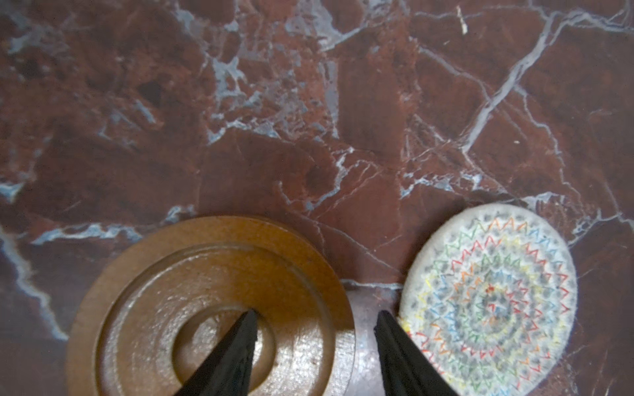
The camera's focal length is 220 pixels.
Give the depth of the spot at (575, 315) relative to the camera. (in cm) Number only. 13.5
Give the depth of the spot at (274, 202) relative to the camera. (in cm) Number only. 9.9
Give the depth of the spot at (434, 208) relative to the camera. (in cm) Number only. 11.2
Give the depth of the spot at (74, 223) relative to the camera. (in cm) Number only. 8.6
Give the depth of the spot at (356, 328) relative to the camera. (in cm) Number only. 11.1
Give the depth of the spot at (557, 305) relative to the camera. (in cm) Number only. 12.2
